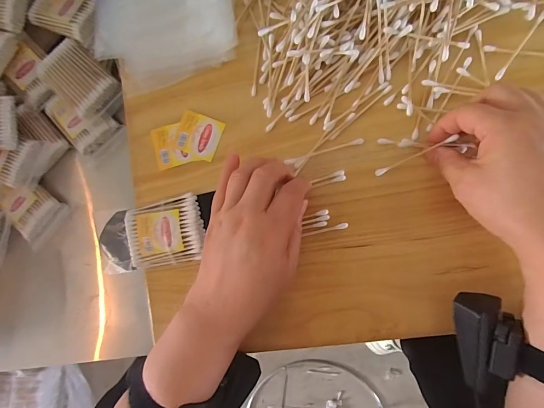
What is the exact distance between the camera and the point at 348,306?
295 millimetres

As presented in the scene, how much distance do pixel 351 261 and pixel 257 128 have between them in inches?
6.02

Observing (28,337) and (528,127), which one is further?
(28,337)

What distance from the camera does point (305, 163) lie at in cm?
30.2

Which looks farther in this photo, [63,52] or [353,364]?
[353,364]

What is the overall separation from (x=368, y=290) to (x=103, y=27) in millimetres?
348

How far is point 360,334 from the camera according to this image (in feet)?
0.951

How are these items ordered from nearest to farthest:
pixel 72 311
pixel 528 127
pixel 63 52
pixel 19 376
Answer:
pixel 528 127 < pixel 63 52 < pixel 72 311 < pixel 19 376

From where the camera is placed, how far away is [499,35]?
0.280 meters

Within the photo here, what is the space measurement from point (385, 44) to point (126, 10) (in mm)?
240

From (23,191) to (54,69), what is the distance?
0.141 metres

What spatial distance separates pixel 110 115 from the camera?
371 millimetres

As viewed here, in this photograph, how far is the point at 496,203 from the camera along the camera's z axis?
0.716 feet

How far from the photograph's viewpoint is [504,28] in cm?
27.9

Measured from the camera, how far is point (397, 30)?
276 mm

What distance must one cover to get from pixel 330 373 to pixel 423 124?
27.43 inches

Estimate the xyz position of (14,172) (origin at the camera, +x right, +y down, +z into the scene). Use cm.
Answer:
(-28.9, -3.5, 36.3)

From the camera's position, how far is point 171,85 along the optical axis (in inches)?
12.55

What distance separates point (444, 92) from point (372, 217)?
0.126 meters

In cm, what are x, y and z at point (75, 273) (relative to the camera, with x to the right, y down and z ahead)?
(-37.9, 13.4, 62.3)

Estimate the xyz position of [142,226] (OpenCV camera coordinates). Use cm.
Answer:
(-12.4, 2.1, 30.9)

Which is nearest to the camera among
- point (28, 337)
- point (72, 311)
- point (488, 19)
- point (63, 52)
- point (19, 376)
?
point (488, 19)

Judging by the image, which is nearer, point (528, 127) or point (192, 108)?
point (528, 127)
